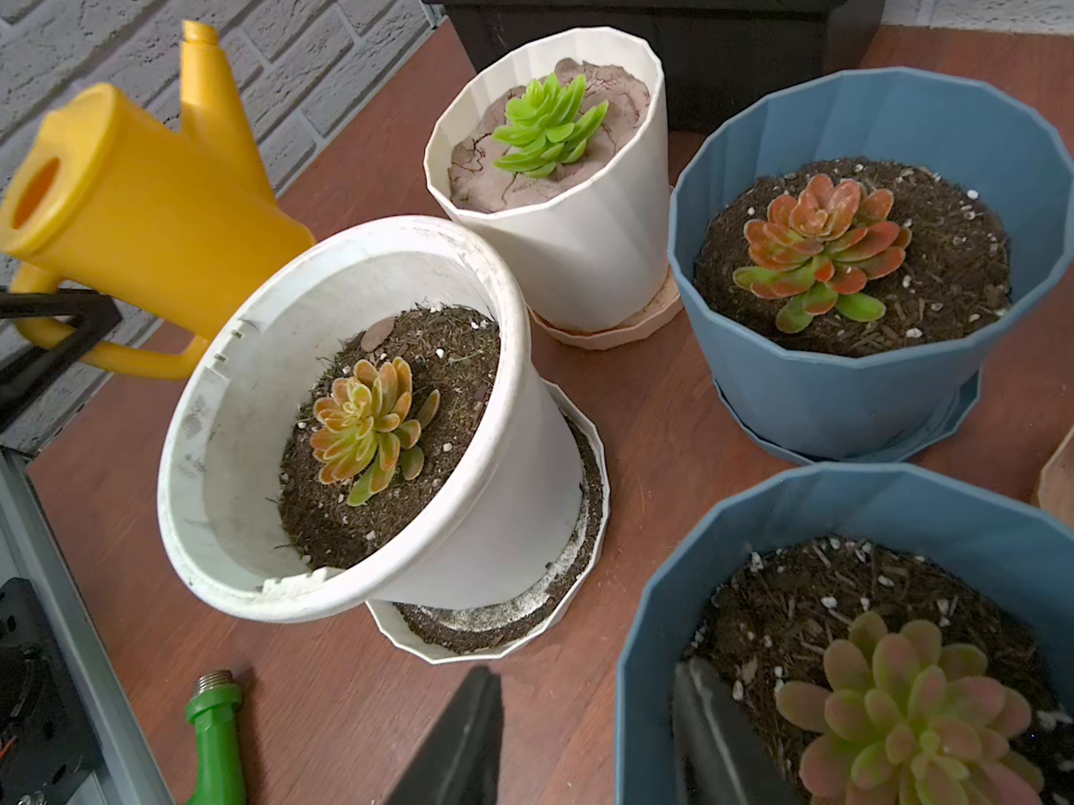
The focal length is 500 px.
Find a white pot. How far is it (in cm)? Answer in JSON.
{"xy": [583, 245], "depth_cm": 26.6}
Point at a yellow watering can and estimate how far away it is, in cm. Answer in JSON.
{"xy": [139, 211], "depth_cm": 24.5}
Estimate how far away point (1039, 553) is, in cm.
13.4
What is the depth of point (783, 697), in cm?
15.6
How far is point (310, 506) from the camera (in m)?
0.241
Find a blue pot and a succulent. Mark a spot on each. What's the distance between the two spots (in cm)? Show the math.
Blue pot: at (1017, 556), depth ≈ 14.2 cm
Succulent: at (822, 239), depth ≈ 20.0 cm
Offset across the image ≈ 10.6 cm
Depth offset = 20.0 - 14.2 = 5.8 cm
Straight-line distance = √(offset across the image² + depth offset²) = √(10.6² + 5.8²) = 12.1 cm
